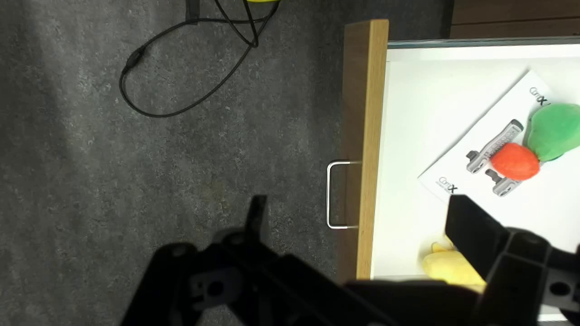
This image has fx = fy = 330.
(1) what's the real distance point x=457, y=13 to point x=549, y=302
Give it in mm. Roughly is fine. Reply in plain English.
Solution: As the crow flies, point x=457, y=13 to point x=549, y=302 is 1056 mm.
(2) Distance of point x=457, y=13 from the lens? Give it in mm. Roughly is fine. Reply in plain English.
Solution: Relative to the camera, point x=457, y=13 sits at a depth of 965 mm.
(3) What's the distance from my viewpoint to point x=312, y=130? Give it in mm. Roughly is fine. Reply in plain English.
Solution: Point x=312, y=130 appears at a camera distance of 1235 mm.
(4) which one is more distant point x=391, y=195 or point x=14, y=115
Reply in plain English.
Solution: Between point x=14, y=115 and point x=391, y=195, the one that lies farther from the camera is point x=14, y=115.
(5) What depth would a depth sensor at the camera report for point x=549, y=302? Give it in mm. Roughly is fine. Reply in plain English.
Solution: Looking through the camera, point x=549, y=302 is about 114 mm away.
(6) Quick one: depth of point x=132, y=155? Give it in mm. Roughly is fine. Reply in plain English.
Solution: In this image, the depth of point x=132, y=155 is roughly 1264 mm.
